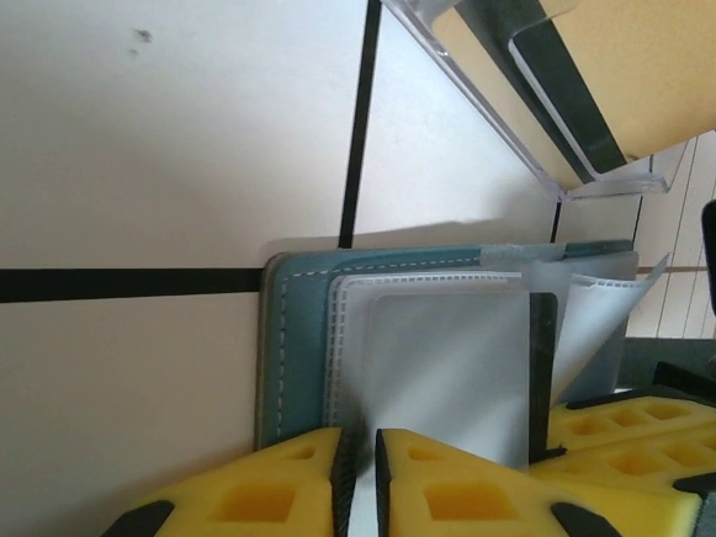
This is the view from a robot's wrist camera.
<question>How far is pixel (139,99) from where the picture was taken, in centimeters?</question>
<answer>Around 6.2 cm.</answer>
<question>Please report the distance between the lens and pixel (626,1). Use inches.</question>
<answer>I'd estimate 3.7 in.</answer>
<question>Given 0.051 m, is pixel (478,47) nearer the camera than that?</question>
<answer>no</answer>
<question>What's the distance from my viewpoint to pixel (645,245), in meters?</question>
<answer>Looks like 0.256 m.</answer>
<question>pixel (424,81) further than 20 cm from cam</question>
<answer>no</answer>
